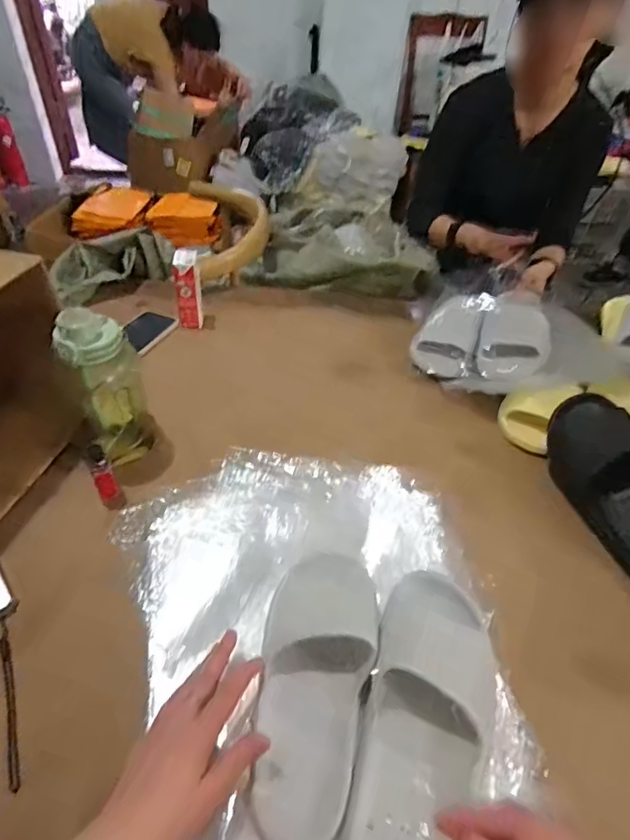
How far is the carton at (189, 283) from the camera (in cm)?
89.4
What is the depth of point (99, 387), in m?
0.589
